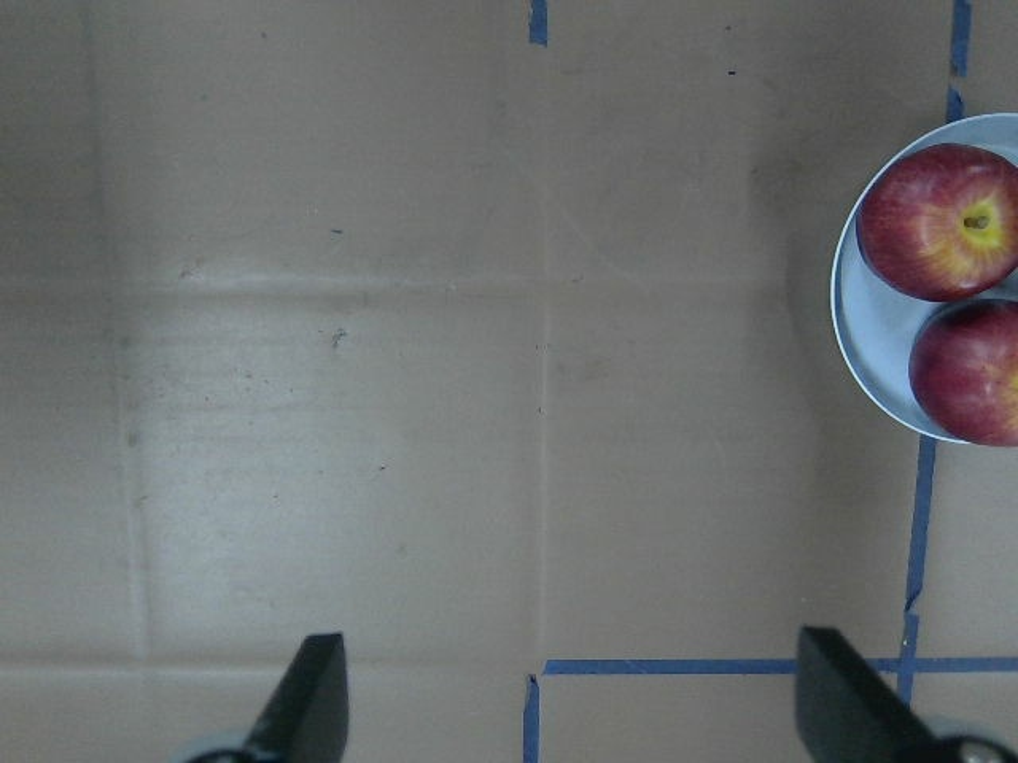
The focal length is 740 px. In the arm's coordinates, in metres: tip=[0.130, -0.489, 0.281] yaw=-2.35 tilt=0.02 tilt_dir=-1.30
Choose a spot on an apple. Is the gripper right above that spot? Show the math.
Apple: at (939, 218)
Going straight down, the gripper lands at: (531, 440)
Error right in the picture ≈ 0.197 m
Error up in the picture ≈ 0.116 m
Picture right, in the arm's axes = (cos(yaw), sin(yaw)) = (cos(-2.35), sin(-2.35)) = (-0.703, -0.711)
Picture up, in the arm's axes = (-sin(yaw), cos(yaw)) = (0.711, -0.703)
Move = error right · picture right + error up · picture up = 0.197 · (-0.703, -0.711) + 0.116 · (0.711, -0.703) = (-0.056, -0.222) m
Goal = tip + move = (0.130, -0.489) + (-0.056, -0.222) = (0.074, -0.711) m
Length of the move = √((-0.056)² + (-0.222)²) = 0.229 m
Lined up (within 0.02 m)? 0.229 ≥ 0.02, so no
